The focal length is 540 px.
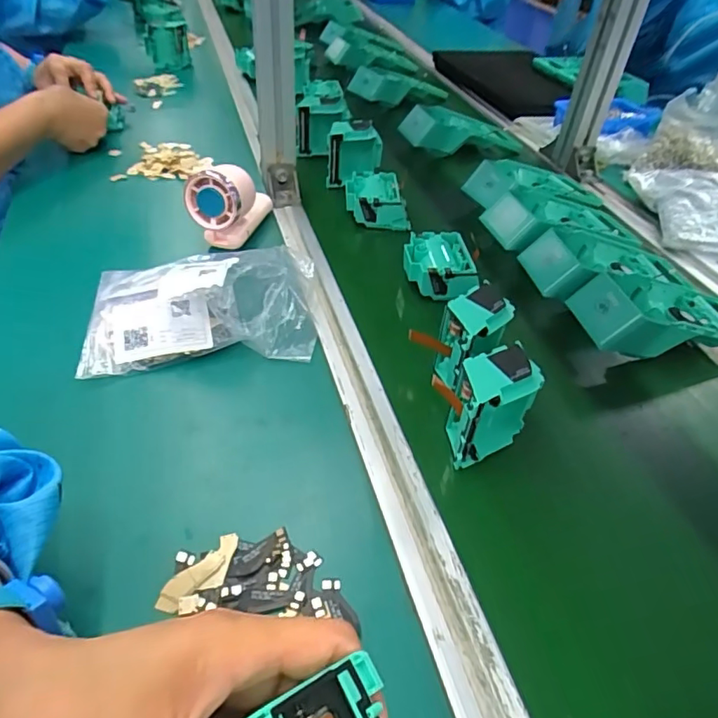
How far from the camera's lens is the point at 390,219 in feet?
2.110

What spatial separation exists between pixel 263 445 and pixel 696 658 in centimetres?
33.5

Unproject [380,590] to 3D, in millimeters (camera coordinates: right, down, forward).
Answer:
(13, 141, 326)

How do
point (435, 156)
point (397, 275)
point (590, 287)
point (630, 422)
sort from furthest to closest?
1. point (435, 156)
2. point (397, 275)
3. point (590, 287)
4. point (630, 422)

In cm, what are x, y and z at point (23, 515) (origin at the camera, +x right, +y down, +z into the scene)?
(-16.0, 7.5, 25.5)

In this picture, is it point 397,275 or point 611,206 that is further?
point 611,206

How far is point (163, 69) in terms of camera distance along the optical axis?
3.420 ft

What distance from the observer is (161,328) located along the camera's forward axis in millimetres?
458

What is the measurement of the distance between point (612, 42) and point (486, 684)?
2.569 ft

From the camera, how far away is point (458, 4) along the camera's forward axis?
182.7cm

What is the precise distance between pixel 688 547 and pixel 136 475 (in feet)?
1.345

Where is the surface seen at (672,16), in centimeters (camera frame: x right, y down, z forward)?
(65.6, -71.8, 112.1)

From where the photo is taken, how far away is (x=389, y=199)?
0.630 metres

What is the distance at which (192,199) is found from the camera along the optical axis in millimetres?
547

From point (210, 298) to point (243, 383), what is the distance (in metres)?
0.075

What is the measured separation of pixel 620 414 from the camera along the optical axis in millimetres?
466

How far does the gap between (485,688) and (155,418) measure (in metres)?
0.290

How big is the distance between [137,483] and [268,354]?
0.148m

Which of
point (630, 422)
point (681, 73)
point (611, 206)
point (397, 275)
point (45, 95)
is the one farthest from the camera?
point (681, 73)

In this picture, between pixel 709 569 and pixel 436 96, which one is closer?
pixel 709 569

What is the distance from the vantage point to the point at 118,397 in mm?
428

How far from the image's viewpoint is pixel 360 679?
6.71 inches

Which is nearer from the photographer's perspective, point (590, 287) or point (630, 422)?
point (630, 422)
